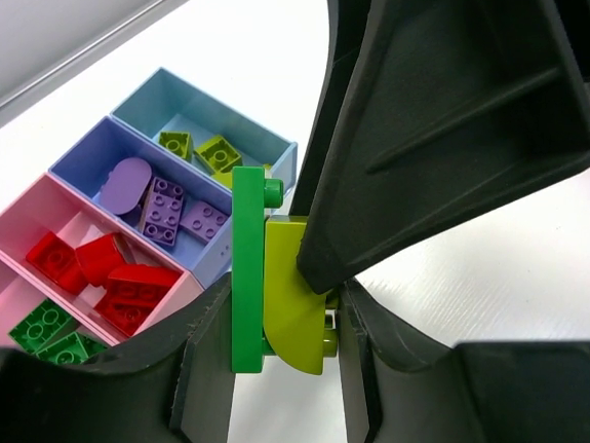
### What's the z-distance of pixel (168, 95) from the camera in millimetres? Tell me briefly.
Seen from the camera, pixel (168, 95) lies at a depth of 436 mm.

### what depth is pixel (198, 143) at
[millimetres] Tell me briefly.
In camera coordinates, pixel (198, 143) has a depth of 450 mm.

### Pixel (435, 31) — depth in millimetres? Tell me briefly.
Pixel (435, 31) sits 99 mm from the camera.

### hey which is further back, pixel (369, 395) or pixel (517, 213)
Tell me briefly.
Between pixel (369, 395) and pixel (517, 213), the greater distance from the camera belongs to pixel (517, 213).

